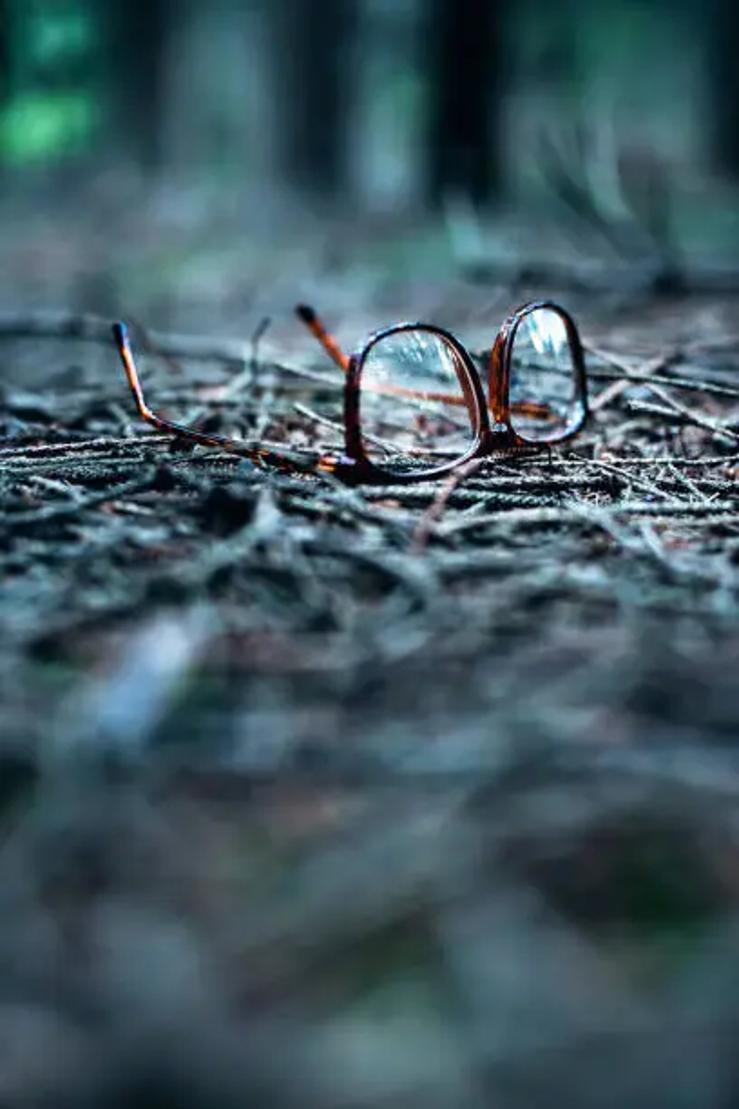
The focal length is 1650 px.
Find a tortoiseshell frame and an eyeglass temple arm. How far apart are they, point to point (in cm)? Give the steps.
Tortoiseshell frame: at (355, 453), depth: about 47.1 cm
Eyeglass temple arm: at (200, 435), depth: about 50.3 cm
Gap across the image: about 4.8 cm
Depth gap = 50.3 - 47.1 = 3.2 cm
Straight-line distance = sqrt(gap across the image^2 + depth gap^2) = sqrt(4.8^2 + 3.2^2) = 5.8 cm
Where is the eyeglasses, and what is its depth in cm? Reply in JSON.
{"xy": [428, 399], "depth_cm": 55.5}
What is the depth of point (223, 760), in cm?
35.1
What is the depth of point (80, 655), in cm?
38.3
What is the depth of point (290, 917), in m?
0.32
